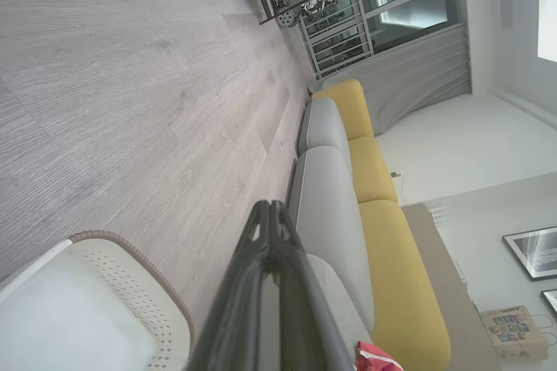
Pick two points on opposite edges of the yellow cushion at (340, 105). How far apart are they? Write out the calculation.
Actual span ≈ 65.4 cm
Endpoints: (334, 85), (352, 138)
Apparent span = √((352 − 334)² + (138 − 85)²) = 56 px
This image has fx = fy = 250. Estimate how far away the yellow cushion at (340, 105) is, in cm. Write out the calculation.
Distance = focal length × actual span / apparent span = 250 × 65.4 / 56 = 292.0 cm
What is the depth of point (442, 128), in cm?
304.1
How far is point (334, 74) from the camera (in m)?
3.44
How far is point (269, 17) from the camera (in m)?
2.04
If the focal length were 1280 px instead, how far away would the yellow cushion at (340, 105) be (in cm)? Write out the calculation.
Distance = focal length × actual span / apparent span = 1280 × 65.4 / 56 = 1494.9 cm
